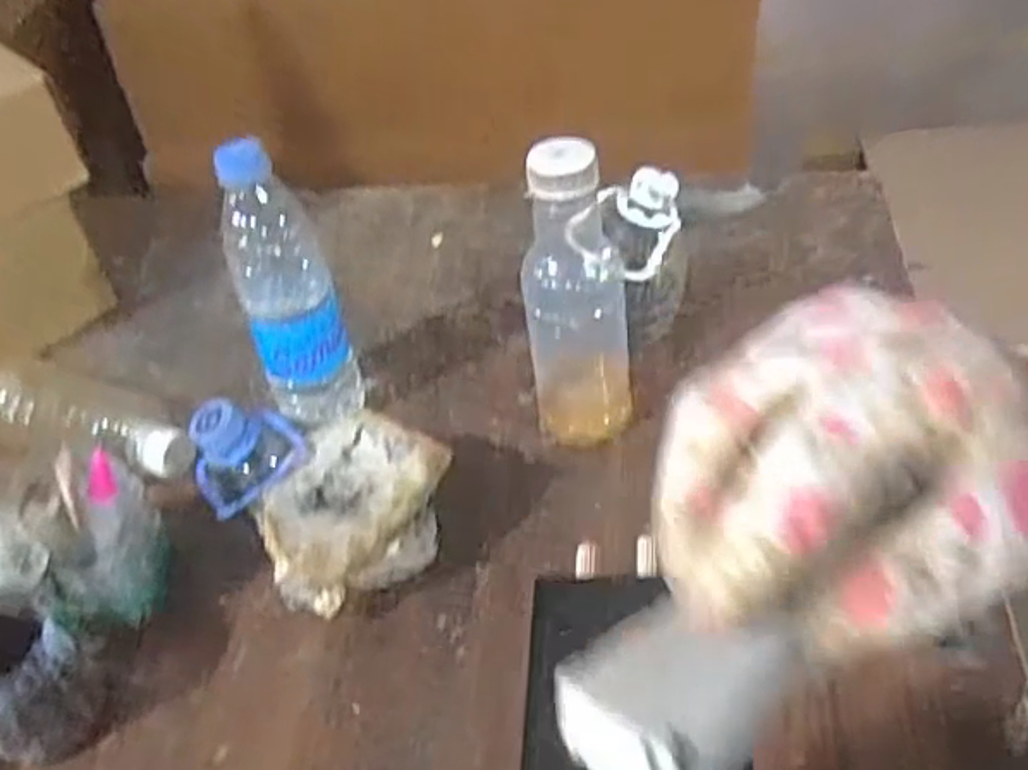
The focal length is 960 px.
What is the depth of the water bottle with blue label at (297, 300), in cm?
64.7
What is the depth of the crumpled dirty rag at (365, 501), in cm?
58.8
